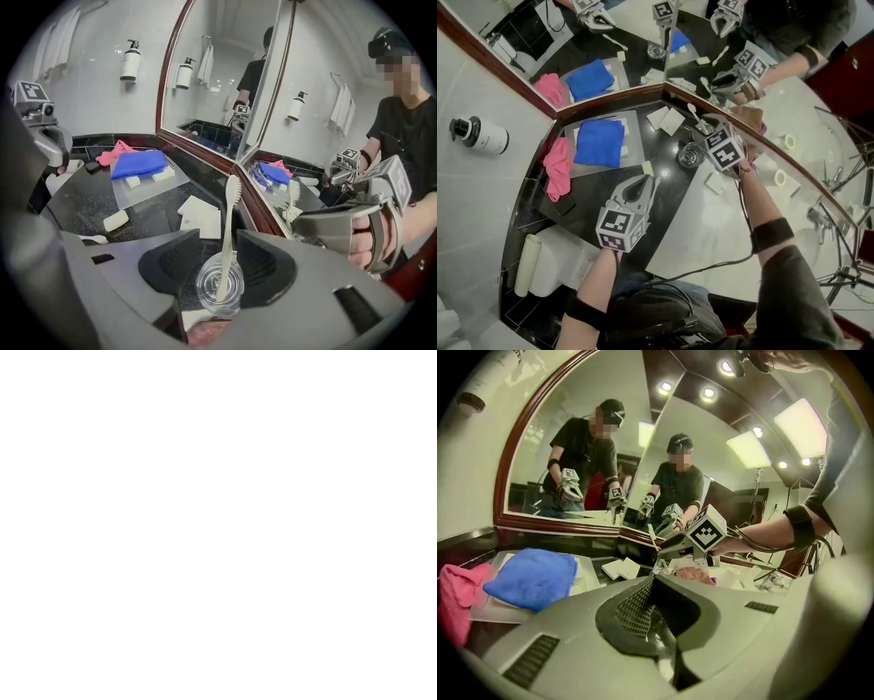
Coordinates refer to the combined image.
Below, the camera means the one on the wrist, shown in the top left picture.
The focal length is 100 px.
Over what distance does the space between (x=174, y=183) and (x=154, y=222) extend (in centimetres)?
11.3

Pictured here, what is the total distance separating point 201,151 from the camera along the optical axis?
277 millimetres

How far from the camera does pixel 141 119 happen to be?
34.3 centimetres

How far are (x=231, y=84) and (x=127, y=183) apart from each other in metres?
1.673

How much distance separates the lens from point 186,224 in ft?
0.662

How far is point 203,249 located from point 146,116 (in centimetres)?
51.4

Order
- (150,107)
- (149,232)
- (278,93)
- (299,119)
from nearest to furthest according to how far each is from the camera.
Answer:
(149,232), (150,107), (278,93), (299,119)

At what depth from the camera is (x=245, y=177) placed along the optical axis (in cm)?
18.7

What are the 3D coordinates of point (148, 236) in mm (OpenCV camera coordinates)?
(-147, 122, 170)

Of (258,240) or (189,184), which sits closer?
(258,240)

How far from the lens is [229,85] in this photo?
1.152 m

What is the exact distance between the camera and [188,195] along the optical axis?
0.956ft

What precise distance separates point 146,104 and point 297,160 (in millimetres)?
1010

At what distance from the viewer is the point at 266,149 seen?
58.0 centimetres

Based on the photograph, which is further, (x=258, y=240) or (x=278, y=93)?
(x=278, y=93)

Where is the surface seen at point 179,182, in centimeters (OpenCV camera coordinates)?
(-11.2, 1.4, 27.9)

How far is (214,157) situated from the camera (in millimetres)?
257
